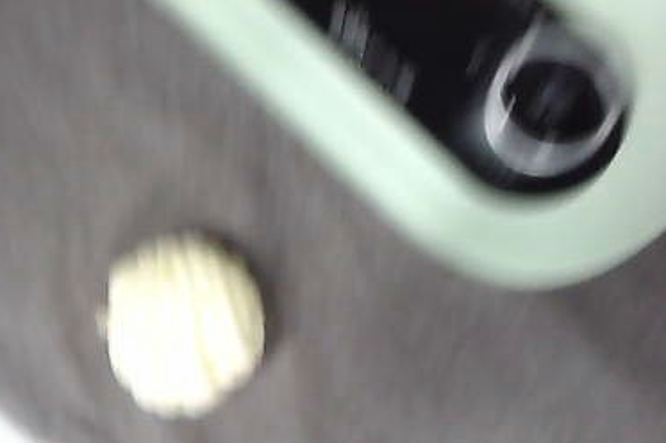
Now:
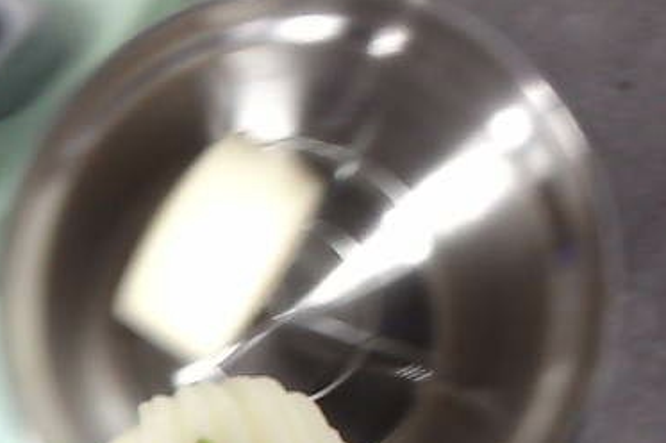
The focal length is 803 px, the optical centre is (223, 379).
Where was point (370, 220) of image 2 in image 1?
out of view
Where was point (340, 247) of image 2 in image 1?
out of view
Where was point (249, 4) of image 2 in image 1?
out of view
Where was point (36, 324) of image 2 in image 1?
out of view
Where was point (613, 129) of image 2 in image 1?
out of view
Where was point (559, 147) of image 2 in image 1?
out of view
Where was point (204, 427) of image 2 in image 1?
out of view
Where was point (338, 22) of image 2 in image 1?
out of view
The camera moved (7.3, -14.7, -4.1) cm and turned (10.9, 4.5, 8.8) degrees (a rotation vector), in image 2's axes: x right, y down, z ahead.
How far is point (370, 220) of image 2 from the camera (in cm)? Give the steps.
Same point in image 1: out of view, so can't triangulate
Estimated depth: about 24.5 cm
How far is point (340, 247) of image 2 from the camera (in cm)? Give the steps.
Same point in image 1: out of view, so can't triangulate
Estimated depth: about 25.0 cm
